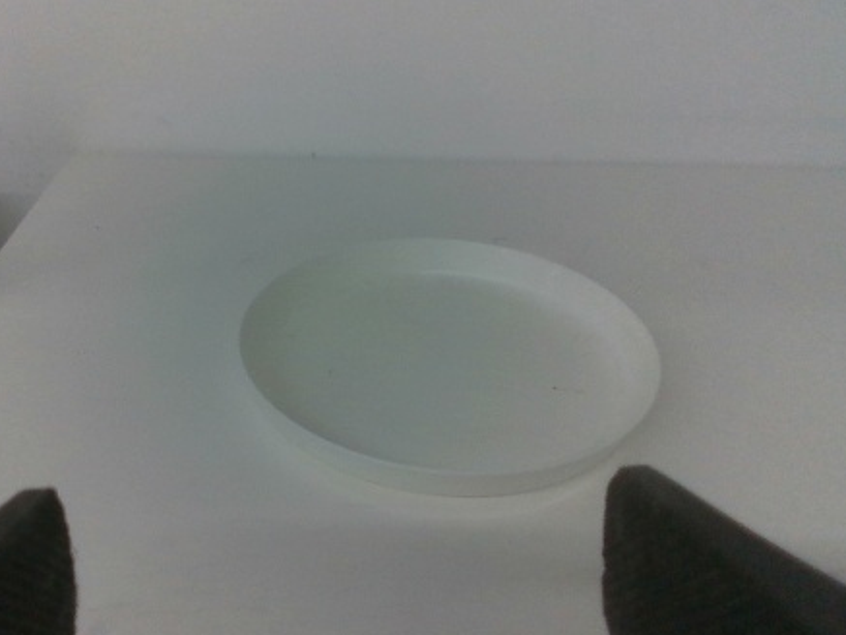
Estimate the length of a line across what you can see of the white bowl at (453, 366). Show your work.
Real span: about 18.0 cm
Edges: (246, 367), (659, 367)
Apparent span = 659 - 246 = 413 px
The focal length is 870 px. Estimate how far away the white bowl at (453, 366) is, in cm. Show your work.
Depth = focal length * real span / apparent span = 870 * 18.0 / 413 = 37.9 cm
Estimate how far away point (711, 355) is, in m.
0.415
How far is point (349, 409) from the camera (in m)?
0.375
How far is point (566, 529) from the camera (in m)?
0.319
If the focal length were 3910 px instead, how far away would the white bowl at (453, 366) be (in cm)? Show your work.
Depth = focal length * real span / apparent span = 3910 * 18.0 / 413 = 170.4 cm
